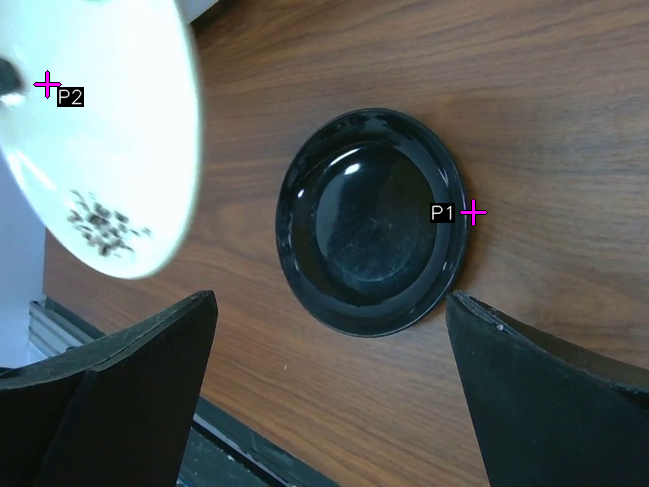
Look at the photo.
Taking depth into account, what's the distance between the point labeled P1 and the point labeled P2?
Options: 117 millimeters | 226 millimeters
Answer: 226 millimeters
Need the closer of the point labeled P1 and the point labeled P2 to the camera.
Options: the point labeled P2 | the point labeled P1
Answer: the point labeled P2
